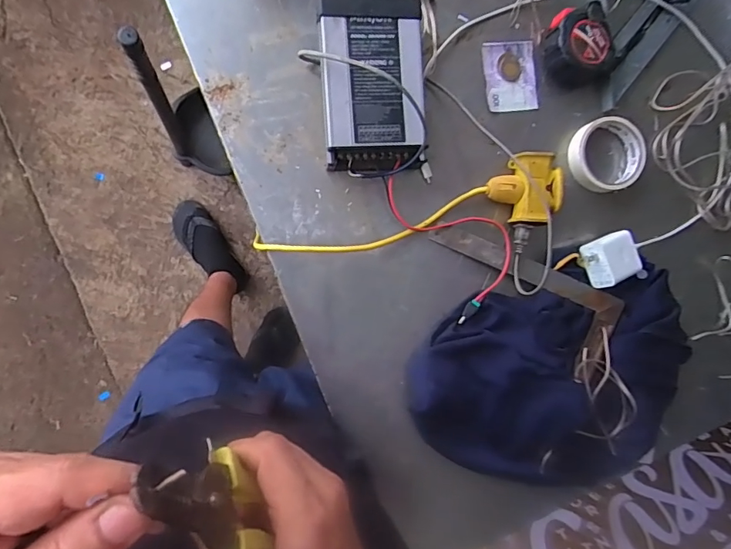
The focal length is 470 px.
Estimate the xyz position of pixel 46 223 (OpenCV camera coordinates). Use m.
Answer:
(-0.807, -0.128, 1.197)

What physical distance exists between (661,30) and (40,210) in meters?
1.35

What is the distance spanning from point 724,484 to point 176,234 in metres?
1.50

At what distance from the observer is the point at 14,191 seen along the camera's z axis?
1.18m

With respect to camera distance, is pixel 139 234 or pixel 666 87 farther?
pixel 139 234

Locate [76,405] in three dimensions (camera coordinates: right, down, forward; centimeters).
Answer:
(-74.6, 33.7, 122.1)

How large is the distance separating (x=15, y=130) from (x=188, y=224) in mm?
482

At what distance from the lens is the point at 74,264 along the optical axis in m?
1.20

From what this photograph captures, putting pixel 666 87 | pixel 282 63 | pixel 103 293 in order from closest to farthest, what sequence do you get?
pixel 282 63, pixel 666 87, pixel 103 293

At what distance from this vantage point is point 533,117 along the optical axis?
0.60m

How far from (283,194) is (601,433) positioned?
1.528ft

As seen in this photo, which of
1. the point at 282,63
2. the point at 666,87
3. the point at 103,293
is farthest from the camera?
the point at 103,293

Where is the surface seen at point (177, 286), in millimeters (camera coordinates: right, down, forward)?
(-490, 31, 1233)

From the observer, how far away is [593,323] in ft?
1.88

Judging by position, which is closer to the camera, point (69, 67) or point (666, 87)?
point (666, 87)

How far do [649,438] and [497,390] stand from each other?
0.22m

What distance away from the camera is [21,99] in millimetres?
1209

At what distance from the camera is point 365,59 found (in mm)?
510

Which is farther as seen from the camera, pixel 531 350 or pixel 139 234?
pixel 139 234

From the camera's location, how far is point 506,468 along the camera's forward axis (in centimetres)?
55.8

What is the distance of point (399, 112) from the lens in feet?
1.69

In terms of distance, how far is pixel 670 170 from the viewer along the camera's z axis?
62.5 cm

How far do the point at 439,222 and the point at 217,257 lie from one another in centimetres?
82.9
